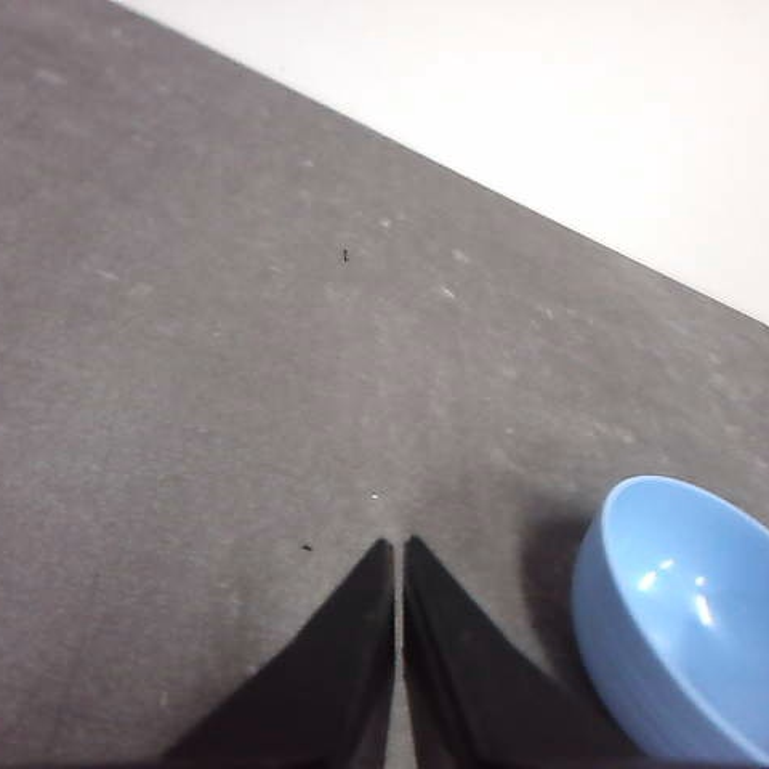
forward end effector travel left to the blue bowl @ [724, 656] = 15.1 centimeters
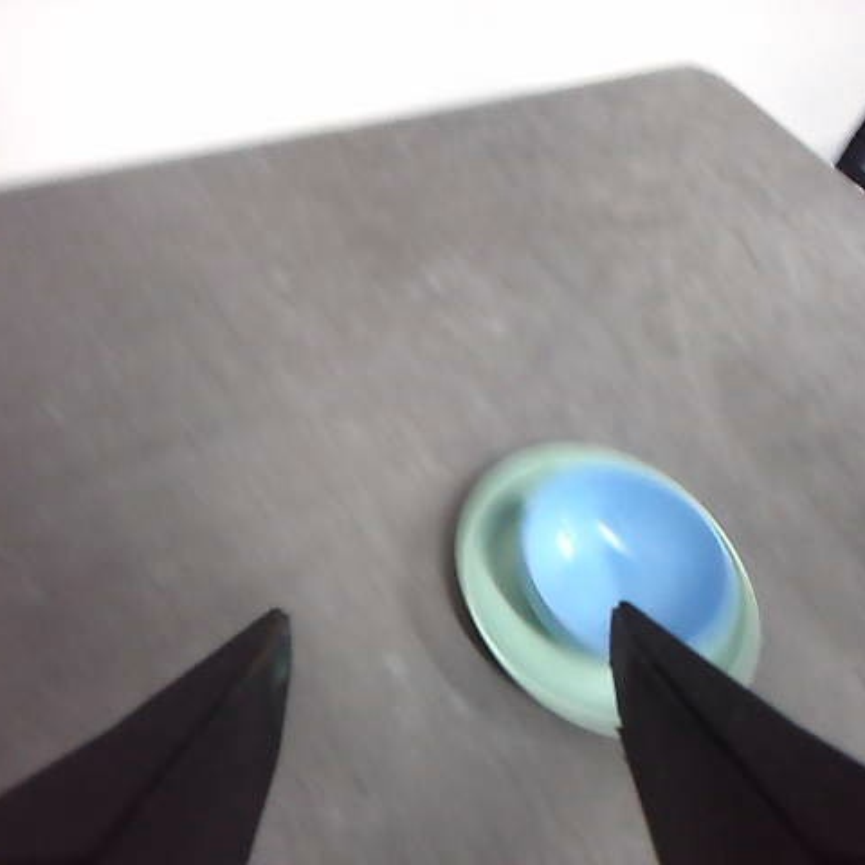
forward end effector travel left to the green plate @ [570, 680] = 31.2 centimeters
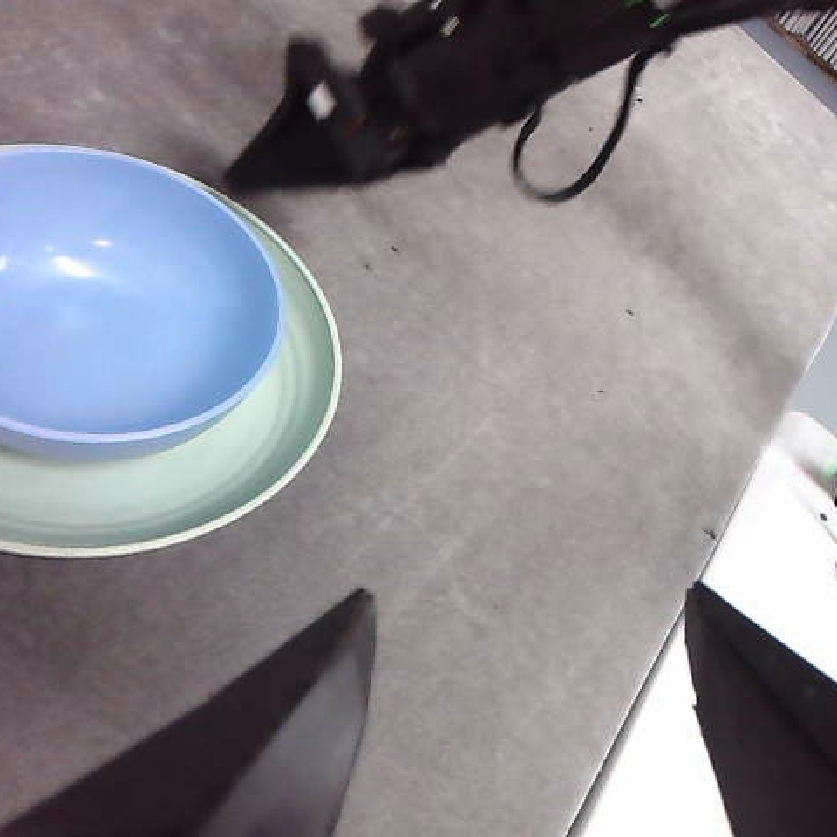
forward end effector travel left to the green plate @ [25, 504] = 15.3 centimeters
